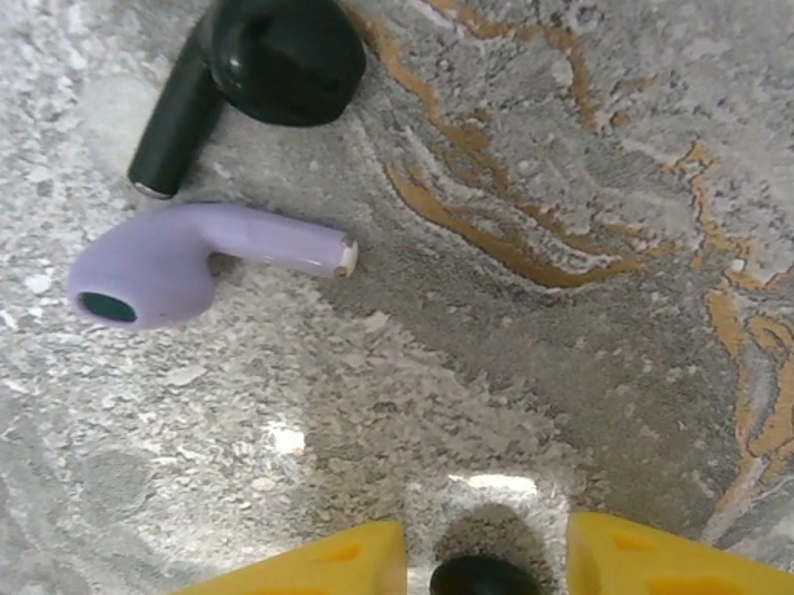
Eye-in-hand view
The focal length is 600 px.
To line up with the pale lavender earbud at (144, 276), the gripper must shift left.
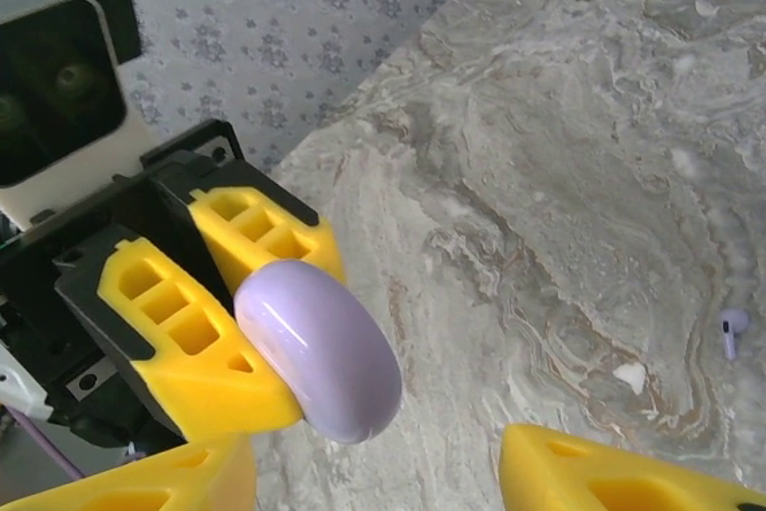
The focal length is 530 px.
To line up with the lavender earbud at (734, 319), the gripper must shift right.
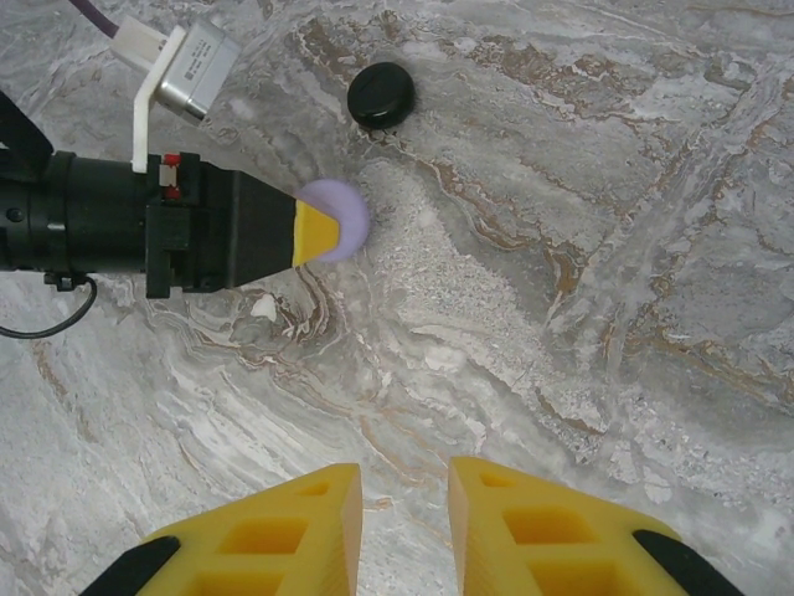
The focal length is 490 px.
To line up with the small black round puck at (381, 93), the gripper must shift left.
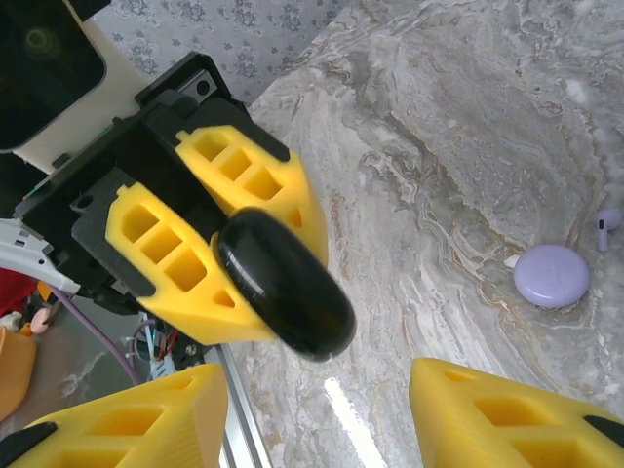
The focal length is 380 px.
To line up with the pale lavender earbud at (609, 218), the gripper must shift right.
